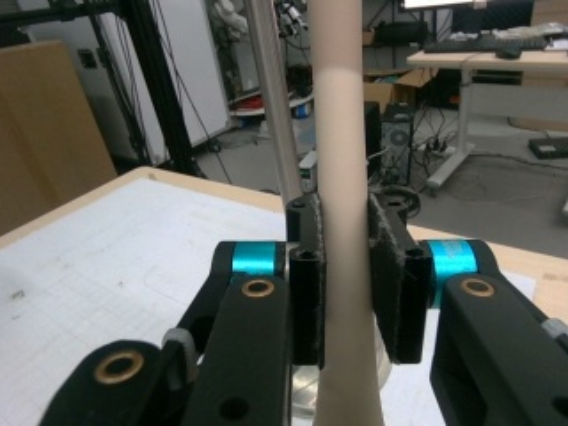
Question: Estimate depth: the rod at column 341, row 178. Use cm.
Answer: 10.2 centimetres

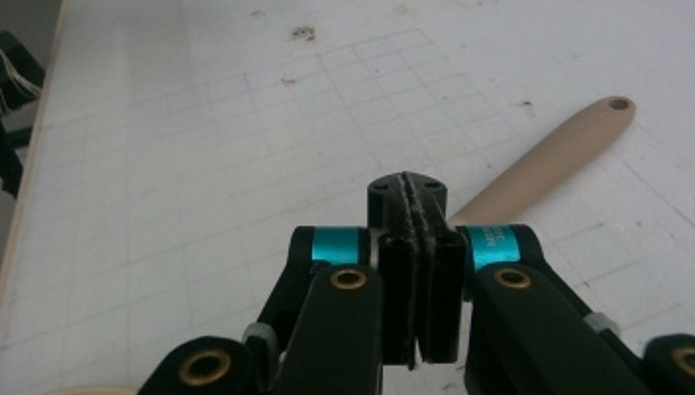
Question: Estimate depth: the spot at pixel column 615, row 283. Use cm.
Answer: 15.4 centimetres

